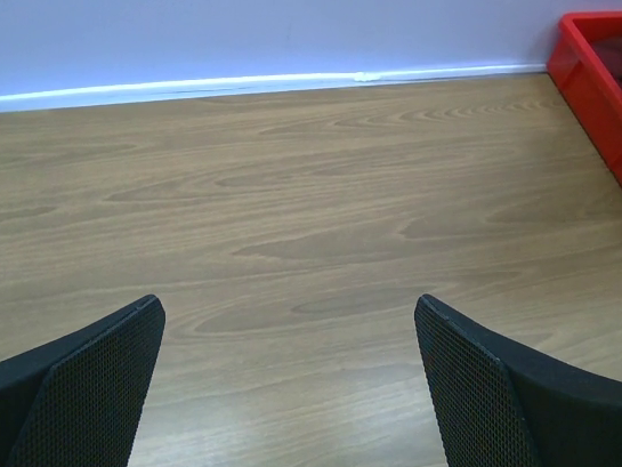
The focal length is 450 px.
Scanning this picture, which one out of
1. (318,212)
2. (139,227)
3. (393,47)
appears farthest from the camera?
(393,47)

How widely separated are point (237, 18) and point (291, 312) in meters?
0.356

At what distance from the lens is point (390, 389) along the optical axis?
41.8 cm

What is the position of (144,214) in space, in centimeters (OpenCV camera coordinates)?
(-18.2, -2.1, 48.6)

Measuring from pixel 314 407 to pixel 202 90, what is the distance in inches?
16.53

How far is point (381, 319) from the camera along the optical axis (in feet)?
1.485

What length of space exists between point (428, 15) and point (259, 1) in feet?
0.729

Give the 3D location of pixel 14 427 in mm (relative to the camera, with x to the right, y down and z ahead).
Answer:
(-50, 33, 73)

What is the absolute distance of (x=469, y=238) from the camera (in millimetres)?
515

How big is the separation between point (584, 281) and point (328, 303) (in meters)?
0.296

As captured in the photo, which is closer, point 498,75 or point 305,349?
point 305,349

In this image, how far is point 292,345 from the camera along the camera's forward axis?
430 millimetres

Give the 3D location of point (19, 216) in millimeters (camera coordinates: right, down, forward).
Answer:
(-310, -18, 469)

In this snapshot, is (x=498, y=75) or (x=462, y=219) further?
(x=498, y=75)

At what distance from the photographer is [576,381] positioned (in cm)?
7.7

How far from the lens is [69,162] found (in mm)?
510

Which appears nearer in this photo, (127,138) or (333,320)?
(333,320)

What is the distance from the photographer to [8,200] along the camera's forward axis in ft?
1.565

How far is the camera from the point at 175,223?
484 millimetres

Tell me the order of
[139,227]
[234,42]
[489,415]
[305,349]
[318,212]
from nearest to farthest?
1. [489,415]
2. [305,349]
3. [139,227]
4. [318,212]
5. [234,42]

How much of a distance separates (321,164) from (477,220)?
19.7 centimetres

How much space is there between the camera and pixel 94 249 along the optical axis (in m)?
0.458

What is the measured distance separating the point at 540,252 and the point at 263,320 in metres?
0.327
